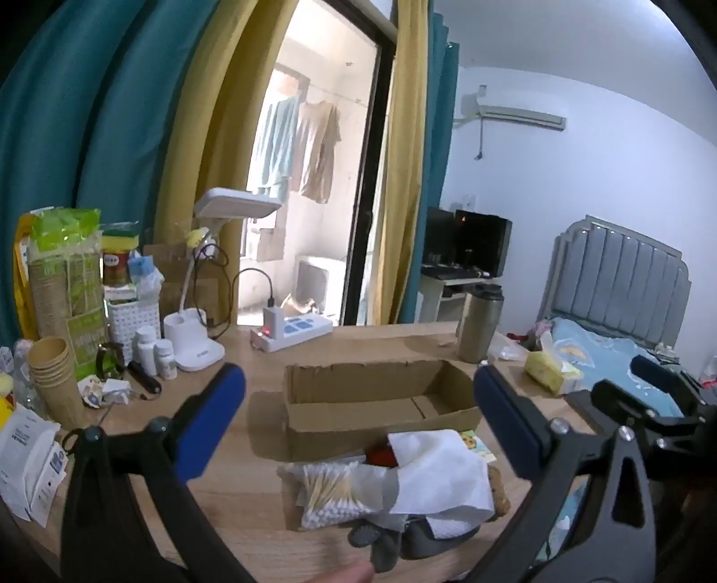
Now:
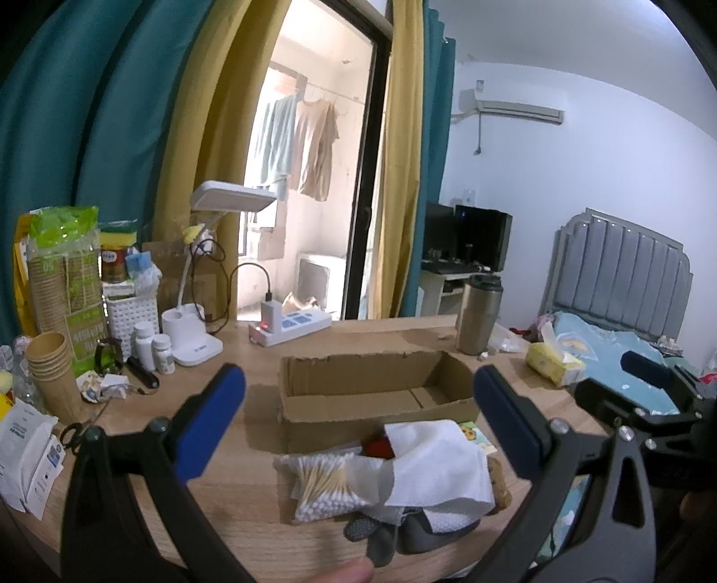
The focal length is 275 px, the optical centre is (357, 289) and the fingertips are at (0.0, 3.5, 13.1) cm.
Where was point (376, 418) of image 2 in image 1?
[379, 427]
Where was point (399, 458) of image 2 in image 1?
[403, 467]
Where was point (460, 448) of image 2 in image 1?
[462, 457]
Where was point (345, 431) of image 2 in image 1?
[349, 440]
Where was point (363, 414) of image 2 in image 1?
[367, 423]
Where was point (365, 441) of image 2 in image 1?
[369, 449]
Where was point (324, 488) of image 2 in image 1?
[330, 496]
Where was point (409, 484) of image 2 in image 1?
[412, 492]
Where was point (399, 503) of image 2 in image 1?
[402, 511]
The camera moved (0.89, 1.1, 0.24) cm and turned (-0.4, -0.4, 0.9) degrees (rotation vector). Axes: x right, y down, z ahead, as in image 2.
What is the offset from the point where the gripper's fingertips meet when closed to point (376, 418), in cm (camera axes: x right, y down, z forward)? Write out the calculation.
Match in image 1: (379, 427)
Lens distortion: small
Corrected for the turn = (379, 427) rotated by (0.4, 0.4, -0.9) degrees = (383, 424)
Parallax in x = 383 - 376 = 7 px, too small to triangulate
Depth ≈ 26.8 cm
Right of the camera ≈ 2.0 cm
Down from the camera ≈ 13.6 cm
From the fingertips = (right, down, depth) - fingertips = (2.0, 13.6, 26.8) - (0.0, 3.5, 13.1) = (2.0, 10.1, 13.7) cm
If I closed now, would that point be between the fingertips? no
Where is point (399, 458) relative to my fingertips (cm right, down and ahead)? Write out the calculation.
Match in image 1: (403, 467)
Lens distortion: too large to triangulate
Depth ≈ 21.2 cm
Right of the camera ≈ 3.9 cm
Down from the camera ≈ 15.2 cm
From the fingertips = (right, down, depth) - fingertips = (3.9, 15.2, 21.2) - (0.0, 3.5, 13.1) = (3.9, 11.7, 8.1) cm
If I closed now, would that point be between the fingertips? no
